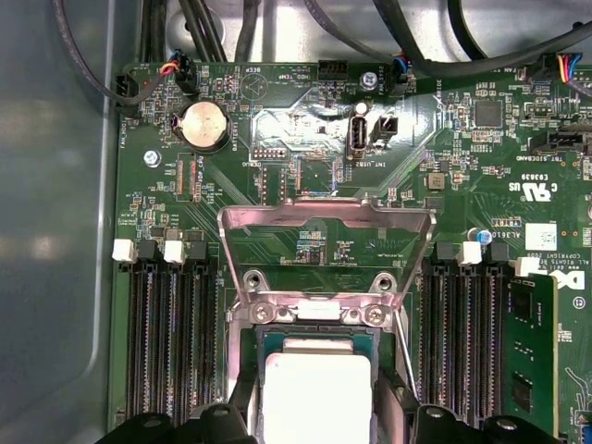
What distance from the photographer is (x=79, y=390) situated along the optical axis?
14.2 cm

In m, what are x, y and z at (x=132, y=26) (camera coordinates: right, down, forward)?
(-0.079, -0.096, 0.175)

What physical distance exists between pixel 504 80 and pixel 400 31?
65 mm

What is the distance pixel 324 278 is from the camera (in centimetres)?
15.7

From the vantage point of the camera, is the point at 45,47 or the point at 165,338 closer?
the point at 45,47

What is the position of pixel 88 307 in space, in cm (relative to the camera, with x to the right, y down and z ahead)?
(-8.4, 3.3, 14.7)

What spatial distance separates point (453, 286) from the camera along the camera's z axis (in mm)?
152

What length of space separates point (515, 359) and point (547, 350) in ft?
0.063

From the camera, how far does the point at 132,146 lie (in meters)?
0.162

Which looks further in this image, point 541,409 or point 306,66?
point 306,66

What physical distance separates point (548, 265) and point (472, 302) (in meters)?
0.038

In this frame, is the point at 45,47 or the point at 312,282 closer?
the point at 45,47

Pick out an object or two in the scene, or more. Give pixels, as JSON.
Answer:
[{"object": "cpu cover", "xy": [324, 209]}]

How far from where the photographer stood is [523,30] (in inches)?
6.75

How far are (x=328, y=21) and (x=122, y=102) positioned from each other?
8.9 centimetres

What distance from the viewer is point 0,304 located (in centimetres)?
10.5

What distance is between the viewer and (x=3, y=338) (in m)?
0.106

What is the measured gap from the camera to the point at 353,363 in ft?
0.473
